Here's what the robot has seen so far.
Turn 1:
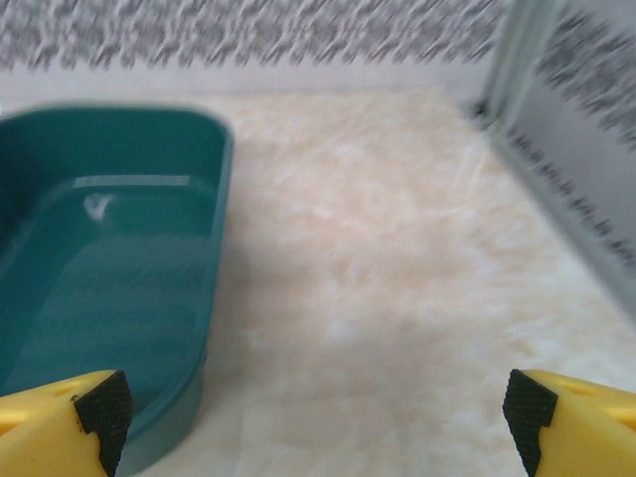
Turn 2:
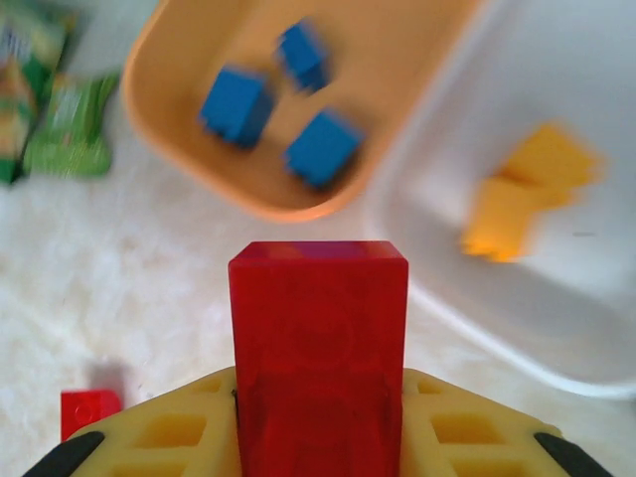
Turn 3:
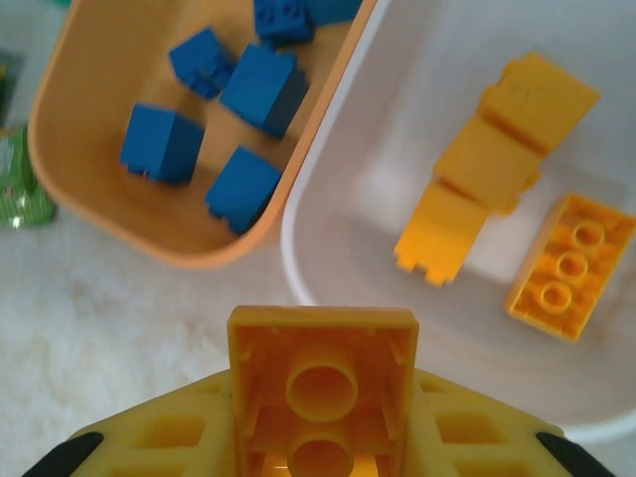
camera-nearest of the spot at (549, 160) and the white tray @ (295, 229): The white tray @ (295, 229).
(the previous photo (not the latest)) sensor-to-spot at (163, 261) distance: 28.5 cm.
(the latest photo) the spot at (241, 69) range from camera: 21.9 cm.
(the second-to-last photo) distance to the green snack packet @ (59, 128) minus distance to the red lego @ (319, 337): 22.7 cm.
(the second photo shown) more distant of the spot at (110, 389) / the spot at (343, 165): The spot at (110, 389).
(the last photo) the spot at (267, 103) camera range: 21.4 cm.
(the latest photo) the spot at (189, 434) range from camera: 6.9 cm.
